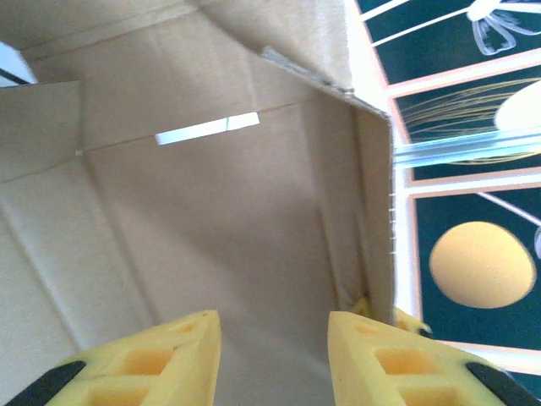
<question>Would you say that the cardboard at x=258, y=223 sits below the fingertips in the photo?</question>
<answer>no</answer>
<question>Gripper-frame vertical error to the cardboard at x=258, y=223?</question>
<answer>1 in down</answer>
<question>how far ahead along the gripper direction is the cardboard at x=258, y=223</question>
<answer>4 in</answer>
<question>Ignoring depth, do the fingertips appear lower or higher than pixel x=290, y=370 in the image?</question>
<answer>higher</answer>
